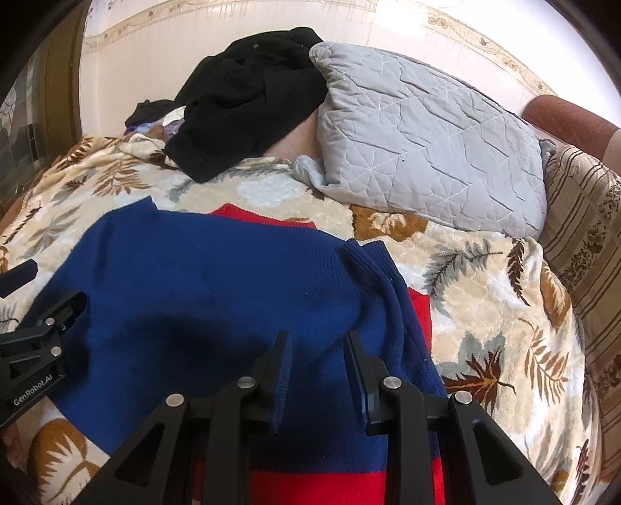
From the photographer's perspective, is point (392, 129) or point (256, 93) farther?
point (256, 93)

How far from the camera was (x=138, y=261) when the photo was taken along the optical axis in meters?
0.181

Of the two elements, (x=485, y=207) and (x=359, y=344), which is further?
(x=485, y=207)

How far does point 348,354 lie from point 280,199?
28.3cm

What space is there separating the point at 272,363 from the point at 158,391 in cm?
8.8

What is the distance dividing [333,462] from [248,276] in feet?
0.524

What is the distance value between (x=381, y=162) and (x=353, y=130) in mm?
64

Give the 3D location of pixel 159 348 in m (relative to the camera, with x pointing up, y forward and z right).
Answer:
(-0.050, 0.130, -0.104)

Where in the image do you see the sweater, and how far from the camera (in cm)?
[193, 291], 17.4 cm

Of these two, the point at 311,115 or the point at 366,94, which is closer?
the point at 366,94

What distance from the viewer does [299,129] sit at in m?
0.419

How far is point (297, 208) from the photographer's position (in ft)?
1.076

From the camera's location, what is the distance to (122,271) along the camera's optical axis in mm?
168

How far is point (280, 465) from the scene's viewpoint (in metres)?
0.103

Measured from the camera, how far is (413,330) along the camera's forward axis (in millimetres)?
180

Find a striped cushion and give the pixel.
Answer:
(582,232)

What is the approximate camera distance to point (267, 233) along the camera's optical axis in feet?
0.804

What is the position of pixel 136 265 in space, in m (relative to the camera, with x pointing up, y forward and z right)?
(0.008, 0.178, -0.167)

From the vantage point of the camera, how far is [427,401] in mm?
71
